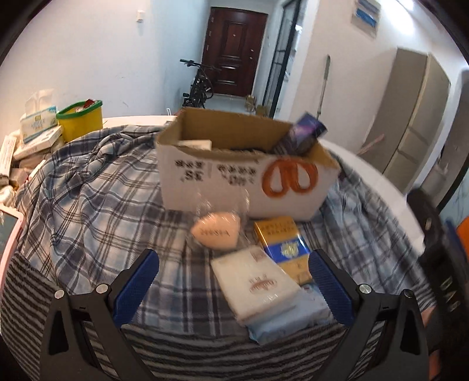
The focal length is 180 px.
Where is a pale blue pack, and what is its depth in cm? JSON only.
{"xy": [293, 319], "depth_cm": 11.6}
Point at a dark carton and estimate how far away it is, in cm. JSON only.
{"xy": [305, 134], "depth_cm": 24.2}
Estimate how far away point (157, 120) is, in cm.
44.5
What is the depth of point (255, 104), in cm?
309.6
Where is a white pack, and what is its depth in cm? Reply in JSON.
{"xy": [258, 284], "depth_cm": 13.4}
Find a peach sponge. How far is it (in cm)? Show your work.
Location: (215, 231)
Endpoints: (190, 229), (239, 232)
Apparent span = √((239 − 190)² + (232 − 229)²) = 49 px
Actual span ≈ 5.0 cm
Depth = focal length × actual span ÷ apparent span = 180 × 5.0 ÷ 49 = 18.4 cm
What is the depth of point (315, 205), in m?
0.224
